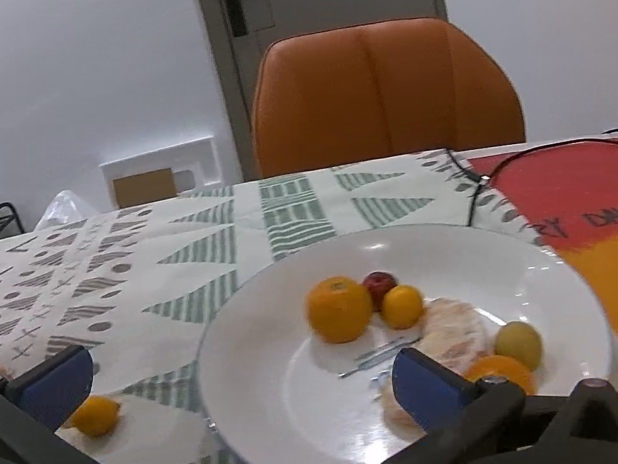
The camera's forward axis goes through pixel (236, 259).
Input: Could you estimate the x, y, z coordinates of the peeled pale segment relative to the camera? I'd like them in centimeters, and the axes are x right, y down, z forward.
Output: (10.7, 5.1, 21.3)
